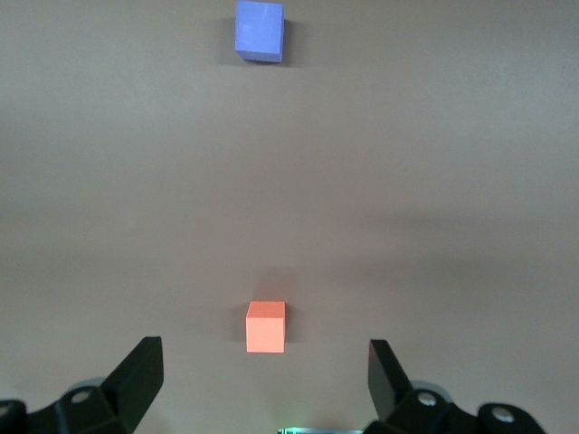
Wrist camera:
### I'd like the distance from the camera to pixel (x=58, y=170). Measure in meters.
Its depth is about 0.561 meters.

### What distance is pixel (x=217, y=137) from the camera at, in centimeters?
Roughly 54.7 centimeters.

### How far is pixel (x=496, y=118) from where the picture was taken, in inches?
21.1 inches, roughly.

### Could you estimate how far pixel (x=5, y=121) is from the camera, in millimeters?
The depth is 544 millimeters.

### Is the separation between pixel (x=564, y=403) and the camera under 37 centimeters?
No

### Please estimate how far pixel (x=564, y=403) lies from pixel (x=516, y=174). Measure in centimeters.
About 45.8 centimeters, straight-line.

